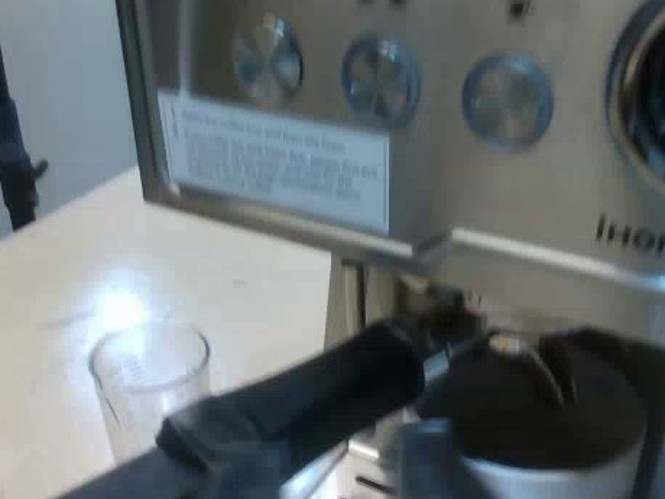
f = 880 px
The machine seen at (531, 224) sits 7.9 inches from the camera.
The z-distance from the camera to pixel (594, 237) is 7.6 inches.
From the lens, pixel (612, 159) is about 7.3 inches away.
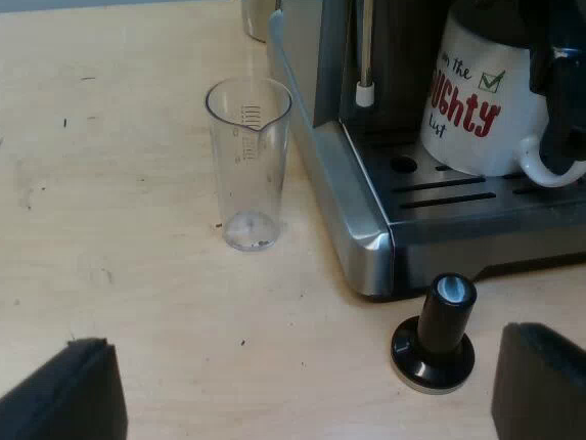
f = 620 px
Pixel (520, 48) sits 13.9 inches from the camera.
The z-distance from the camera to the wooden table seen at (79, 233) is 17.5 inches.
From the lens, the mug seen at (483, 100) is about 14.9 inches away.
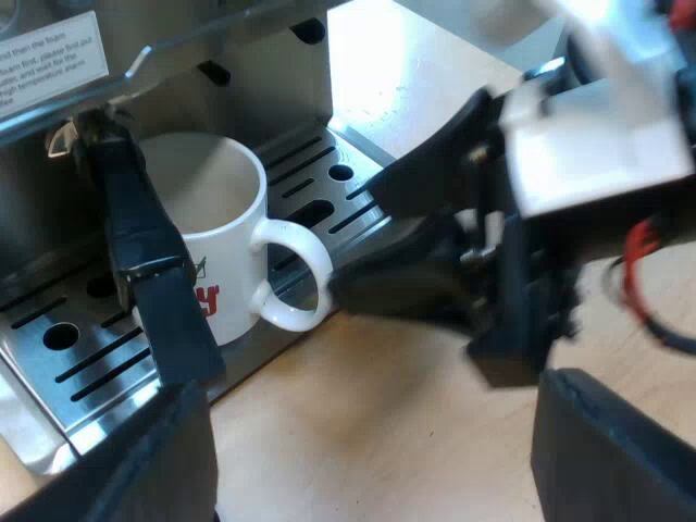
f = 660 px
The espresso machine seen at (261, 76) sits 17.6 inches from the camera.
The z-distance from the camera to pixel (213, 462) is 4.7 inches.
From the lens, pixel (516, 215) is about 8.5 inches away.
